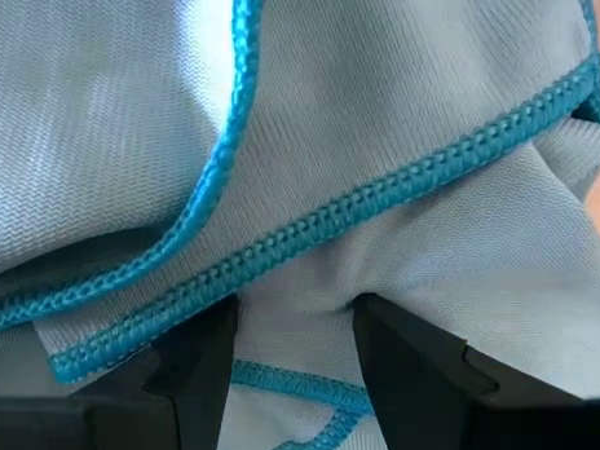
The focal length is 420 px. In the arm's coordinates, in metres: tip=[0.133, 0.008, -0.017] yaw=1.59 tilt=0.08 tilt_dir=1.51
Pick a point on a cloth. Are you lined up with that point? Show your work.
Cloth: at (294, 310)
Where the gripper would land: (294, 309)
Error right in the image ≈ -0.002 m
Error up in the image ≈ 0.006 m
Image right, in the arm's axes = (cos(yaw), sin(yaw)) = (cos(1.59), sin(1.59)) = (-0.019, 1.000)
Image up, in the arm's axes = (-sin(yaw), cos(yaw)) = (-1.000, -0.019)
Move = error right × image right + error up × image up = -0.002 × (-0.019, 1.000) + 0.006 × (-1.000, -0.019) = (-0.006, -0.002) m
Goal = tip + move = (0.133, 0.008) + (-0.006, -0.002) = (0.127, 0.006) m
Distance to move = √((-0.006)² + (-0.002)²) = 0.006 m
Lined up (within 0.02 m)? 0.006 < 0.02, so yes
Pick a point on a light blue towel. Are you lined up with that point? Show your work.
Light blue towel: at (290, 279)
Where the gripper would land: (294, 309)
Error right in the image ≈ -0.003 m
Error up in the image ≈ 0.015 m
Image right, in the arm's axes = (cos(yaw), sin(yaw)) = (cos(1.59), sin(1.59)) = (-0.019, 1.000)
Image up, in the arm's axes = (-sin(yaw), cos(yaw)) = (-1.000, -0.019)
Move = error right × image right + error up × image up = -0.003 × (-0.019, 1.000) + 0.015 × (-1.000, -0.019) = (-0.015, -0.003) m
Goal = tip + move = (0.133, 0.008) + (-0.015, -0.003) = (0.118, 0.005) m
Distance to move = √((-0.015)² + (-0.003)²) = 0.015 m
Lined up (within 0.02 m)? 0.015 < 0.02, so yes
